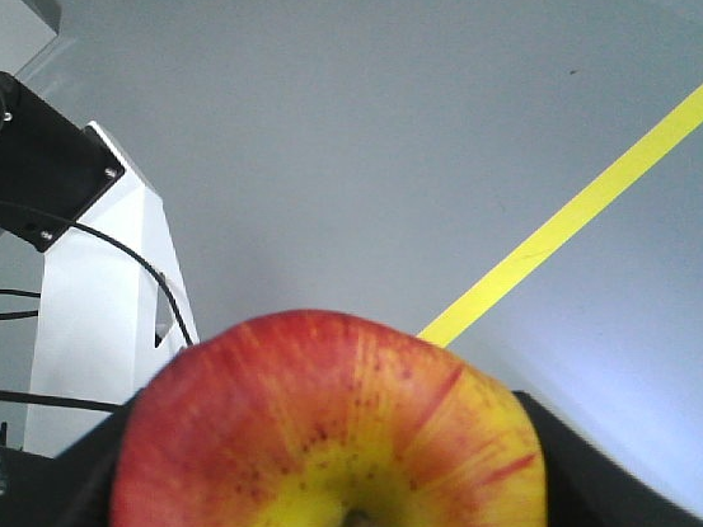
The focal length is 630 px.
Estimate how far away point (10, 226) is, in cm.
50.0
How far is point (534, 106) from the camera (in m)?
1.30
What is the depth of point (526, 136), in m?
1.27
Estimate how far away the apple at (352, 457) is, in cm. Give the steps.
Physical size ≈ 5.9 cm
Edges: (120, 457), (542, 457)
Apparent size = 542 - 120 = 422 px
Depth = focal length · physical size / apparent size = 630 · 5.9 / 422 = 8.8 cm
